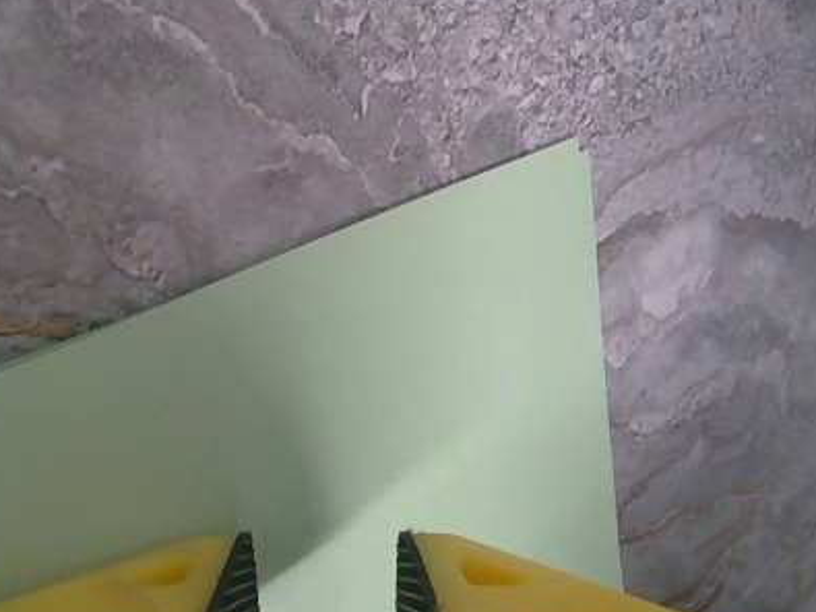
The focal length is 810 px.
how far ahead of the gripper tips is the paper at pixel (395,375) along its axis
Roughly 2.0 centimetres ahead of the tips.
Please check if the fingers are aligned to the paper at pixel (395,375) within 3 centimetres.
Yes
